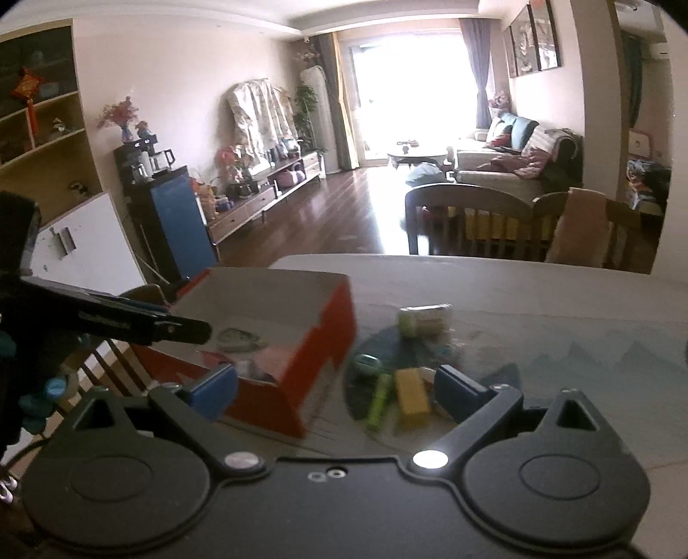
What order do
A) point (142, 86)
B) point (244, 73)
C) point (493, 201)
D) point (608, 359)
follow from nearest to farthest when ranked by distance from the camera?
point (608, 359)
point (493, 201)
point (142, 86)
point (244, 73)

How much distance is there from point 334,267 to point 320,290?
21.7cm

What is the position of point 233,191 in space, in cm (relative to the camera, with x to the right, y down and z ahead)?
(-107.0, -106.1, 308.1)

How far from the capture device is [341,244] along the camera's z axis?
260.5cm

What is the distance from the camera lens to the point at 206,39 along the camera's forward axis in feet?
7.721

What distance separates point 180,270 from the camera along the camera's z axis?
2.228 meters

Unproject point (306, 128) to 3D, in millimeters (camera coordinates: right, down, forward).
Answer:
(-449, -2429, 4242)

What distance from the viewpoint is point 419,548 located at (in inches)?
1.48

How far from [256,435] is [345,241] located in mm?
2350

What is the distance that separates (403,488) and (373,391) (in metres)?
0.371

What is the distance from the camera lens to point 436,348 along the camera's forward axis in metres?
0.450

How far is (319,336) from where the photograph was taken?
0.379 m

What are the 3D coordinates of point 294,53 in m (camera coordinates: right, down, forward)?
(-0.651, -3.671, 3.848)

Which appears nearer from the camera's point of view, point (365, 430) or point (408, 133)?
point (365, 430)

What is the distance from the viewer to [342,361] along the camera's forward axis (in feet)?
1.517

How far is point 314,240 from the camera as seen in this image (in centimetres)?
275.4

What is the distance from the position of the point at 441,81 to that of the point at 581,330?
4.697m

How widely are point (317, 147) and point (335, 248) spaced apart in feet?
8.872

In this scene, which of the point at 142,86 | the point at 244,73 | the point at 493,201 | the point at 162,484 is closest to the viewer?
the point at 162,484

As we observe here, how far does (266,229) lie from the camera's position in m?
3.172

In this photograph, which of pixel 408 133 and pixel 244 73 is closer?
pixel 244 73

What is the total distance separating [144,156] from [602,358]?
2.770 metres

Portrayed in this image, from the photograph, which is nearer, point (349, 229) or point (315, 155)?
point (349, 229)
